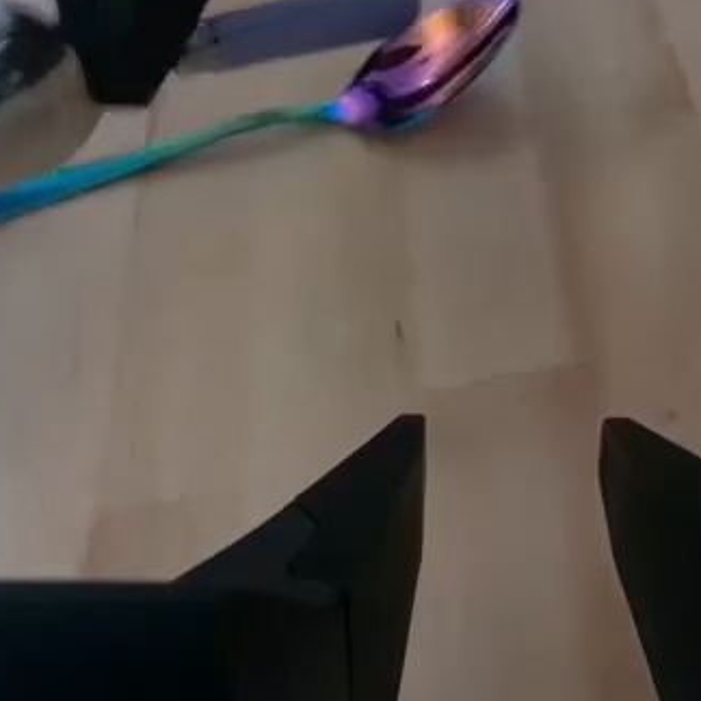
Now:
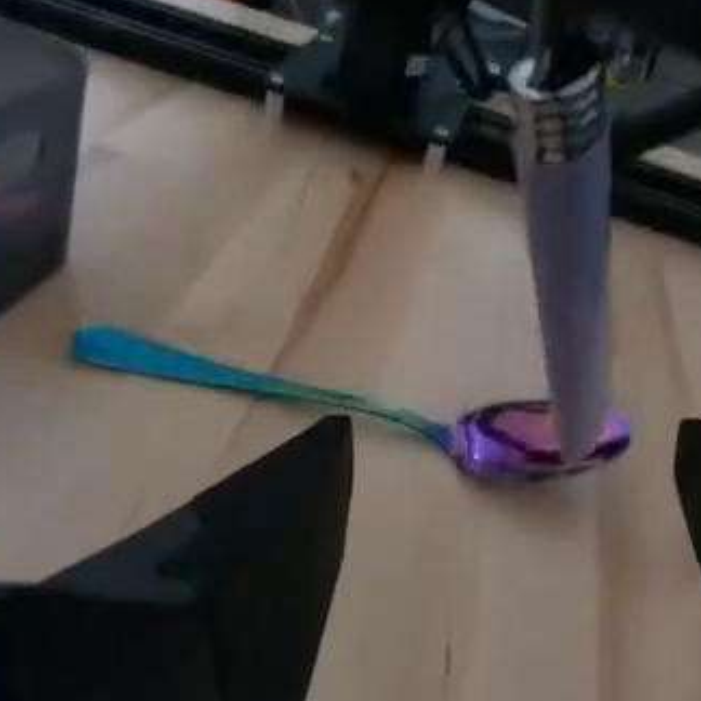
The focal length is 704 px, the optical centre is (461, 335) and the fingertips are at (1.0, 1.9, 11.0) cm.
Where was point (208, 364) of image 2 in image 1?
[90, 168]
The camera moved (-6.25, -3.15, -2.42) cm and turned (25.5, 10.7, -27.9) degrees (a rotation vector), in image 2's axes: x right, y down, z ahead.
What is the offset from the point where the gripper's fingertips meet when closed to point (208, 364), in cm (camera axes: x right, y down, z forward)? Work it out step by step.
In image 1: (90, 168)
Lens distortion: small
Without the rotation = (90, 168) rotated by (-25.5, -10.7, 27.9) degrees = (-7, 278)
Shift in x = -7 - 208 = -215 px
Pixels from centre = -7 - 461 = -468 px
Depth = (focal length * move right - pixels from centre * move ahead) / shift = (704 * (-6.25) - (-468) * (-2.42)) / (-215) = (-4400 - 1132.56) / (-215) = -5532.56 / (-215) = 25.7 cm
Right of the camera = (x - centre x) * depth / focal length = (208 - 461) * 25.7 / 704 = -9.2 cm
Down from the camera = (y - centre y) * depth / focal length = (364 - 335) * 25.7 / 704 = 1.1 cm
From the fingertips = (right, down, depth) - fingertips = (-9.2, 1.1, 25.7) - (1.0, 1.9, 11.0) = (-10.2, -0.8, 14.7) cm
Is that point where the fingertips would close? no
